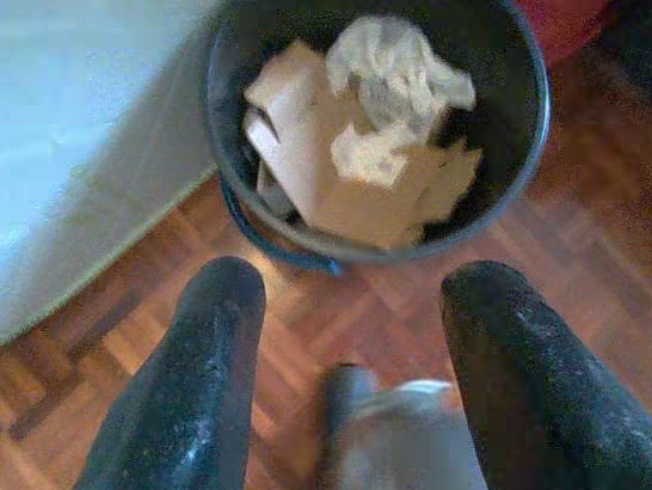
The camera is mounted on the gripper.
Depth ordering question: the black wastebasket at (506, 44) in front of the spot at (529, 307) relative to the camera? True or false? False
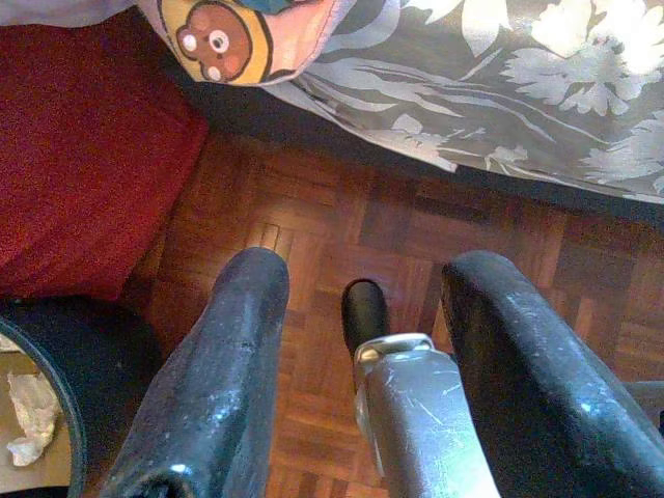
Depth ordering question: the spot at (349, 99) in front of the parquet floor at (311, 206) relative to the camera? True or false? True
